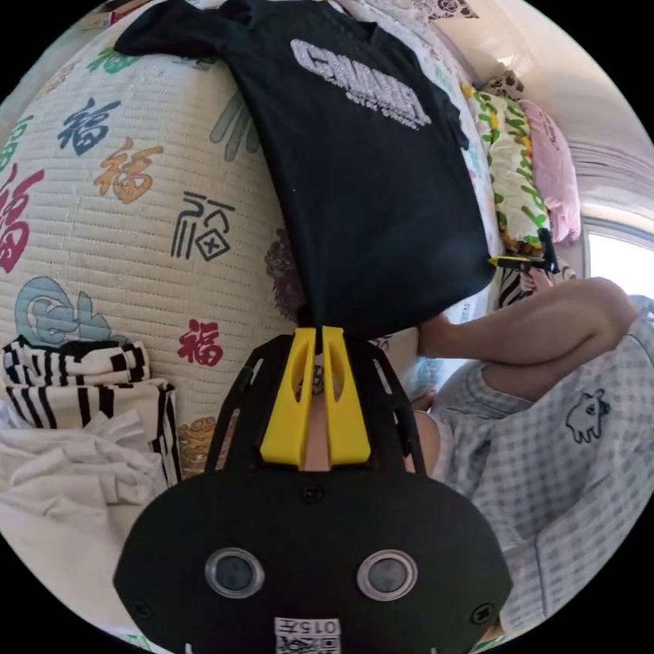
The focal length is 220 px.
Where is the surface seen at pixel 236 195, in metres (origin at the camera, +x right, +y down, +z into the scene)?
(-0.091, -0.135, 0.183)

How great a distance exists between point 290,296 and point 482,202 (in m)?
0.830

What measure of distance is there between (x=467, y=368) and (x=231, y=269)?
19.51 inches

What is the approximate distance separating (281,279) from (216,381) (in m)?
0.137

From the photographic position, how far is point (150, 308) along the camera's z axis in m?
0.164

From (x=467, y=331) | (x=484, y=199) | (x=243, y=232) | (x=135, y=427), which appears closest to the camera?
(x=135, y=427)

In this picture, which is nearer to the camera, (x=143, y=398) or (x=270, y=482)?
(x=270, y=482)

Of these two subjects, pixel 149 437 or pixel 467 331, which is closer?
pixel 149 437

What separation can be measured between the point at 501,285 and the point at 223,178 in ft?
4.214

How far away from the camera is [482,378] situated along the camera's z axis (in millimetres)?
370

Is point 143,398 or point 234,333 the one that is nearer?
point 143,398

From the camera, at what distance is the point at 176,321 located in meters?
0.181

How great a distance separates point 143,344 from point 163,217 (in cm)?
12.5

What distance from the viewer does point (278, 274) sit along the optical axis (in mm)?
233

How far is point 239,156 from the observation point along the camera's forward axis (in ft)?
0.565

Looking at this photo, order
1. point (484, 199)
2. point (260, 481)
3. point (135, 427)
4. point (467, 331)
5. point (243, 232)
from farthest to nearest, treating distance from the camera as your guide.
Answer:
1. point (484, 199)
2. point (467, 331)
3. point (243, 232)
4. point (135, 427)
5. point (260, 481)

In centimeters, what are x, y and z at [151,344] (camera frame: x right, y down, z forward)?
(-17.6, 1.8, 17.2)

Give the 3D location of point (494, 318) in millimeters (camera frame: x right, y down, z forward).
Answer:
(337, -16, 357)

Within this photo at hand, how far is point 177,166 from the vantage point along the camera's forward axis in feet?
0.460

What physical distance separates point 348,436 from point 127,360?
199 millimetres

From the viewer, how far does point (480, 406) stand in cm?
34.1

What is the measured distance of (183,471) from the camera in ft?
0.696

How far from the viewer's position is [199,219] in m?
0.169
